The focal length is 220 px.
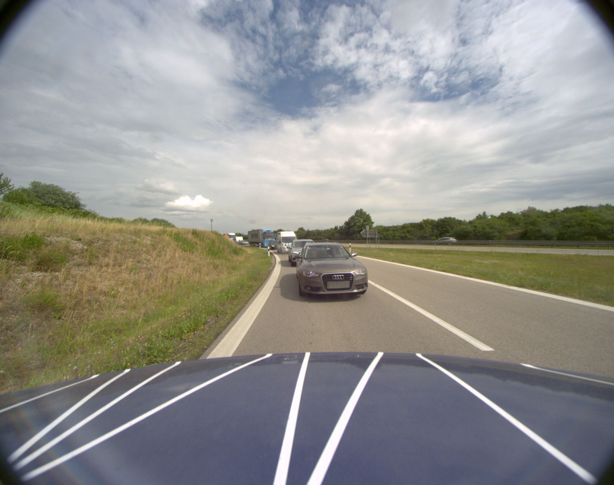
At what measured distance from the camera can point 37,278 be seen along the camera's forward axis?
5.41m

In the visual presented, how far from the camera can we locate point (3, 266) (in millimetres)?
5058

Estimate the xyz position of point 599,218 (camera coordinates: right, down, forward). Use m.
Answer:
(50.46, -4.55, 37.38)

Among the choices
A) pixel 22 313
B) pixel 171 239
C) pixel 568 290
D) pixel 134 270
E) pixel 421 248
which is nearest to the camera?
pixel 22 313

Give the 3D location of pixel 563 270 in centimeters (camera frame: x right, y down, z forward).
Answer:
(1547, 156, 1307)

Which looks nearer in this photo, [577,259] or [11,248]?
[11,248]

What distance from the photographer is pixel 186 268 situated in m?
11.0

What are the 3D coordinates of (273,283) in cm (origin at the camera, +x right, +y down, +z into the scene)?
(-143, 159, 888)

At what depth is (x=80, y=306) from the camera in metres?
5.32

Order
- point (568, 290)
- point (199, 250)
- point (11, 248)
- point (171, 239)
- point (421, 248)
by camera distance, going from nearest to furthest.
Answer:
1. point (11, 248)
2. point (568, 290)
3. point (171, 239)
4. point (199, 250)
5. point (421, 248)

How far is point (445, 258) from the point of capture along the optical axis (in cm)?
1930

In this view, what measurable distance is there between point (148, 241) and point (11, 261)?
6559 millimetres

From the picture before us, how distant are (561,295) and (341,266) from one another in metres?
5.96

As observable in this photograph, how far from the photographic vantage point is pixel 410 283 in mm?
7919

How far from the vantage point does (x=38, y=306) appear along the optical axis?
4556 mm

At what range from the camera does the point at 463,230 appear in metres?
49.8

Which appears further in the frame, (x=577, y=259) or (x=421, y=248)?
(x=421, y=248)

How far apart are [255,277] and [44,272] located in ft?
20.3

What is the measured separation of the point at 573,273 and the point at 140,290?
849 inches

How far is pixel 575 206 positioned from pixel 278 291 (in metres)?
79.1

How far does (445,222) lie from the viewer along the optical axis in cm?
5503

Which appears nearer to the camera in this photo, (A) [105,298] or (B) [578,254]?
(A) [105,298]

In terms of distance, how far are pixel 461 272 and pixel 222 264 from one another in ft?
46.3
